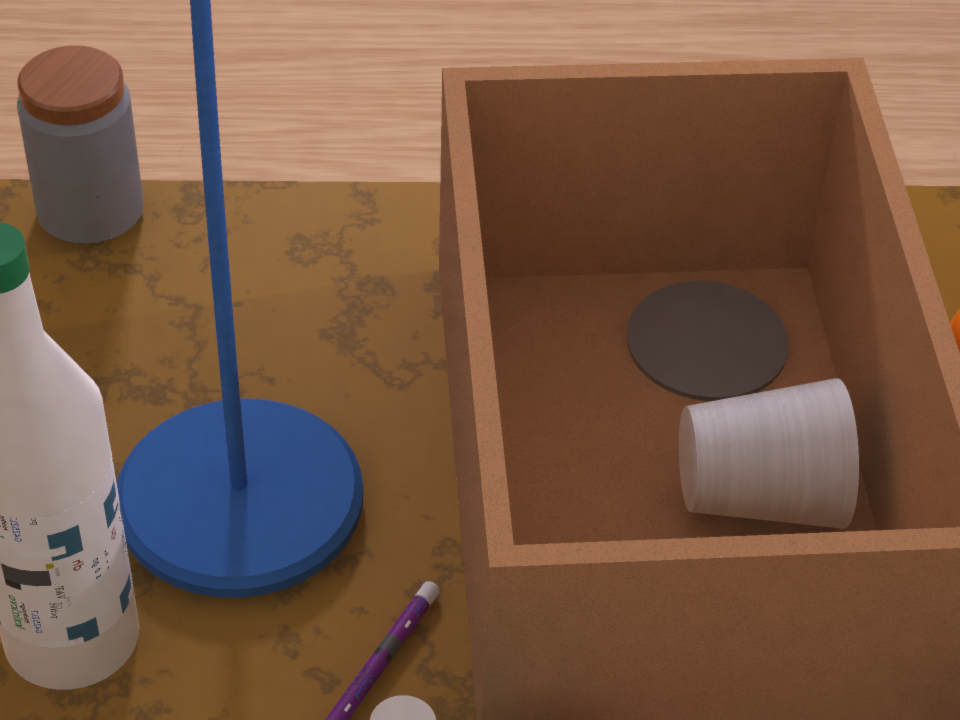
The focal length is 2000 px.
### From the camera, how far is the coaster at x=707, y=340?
1.29 meters.

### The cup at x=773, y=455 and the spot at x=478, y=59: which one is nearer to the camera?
The cup at x=773, y=455.

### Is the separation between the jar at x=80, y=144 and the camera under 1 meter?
No.

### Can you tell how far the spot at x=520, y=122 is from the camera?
1.23 meters.

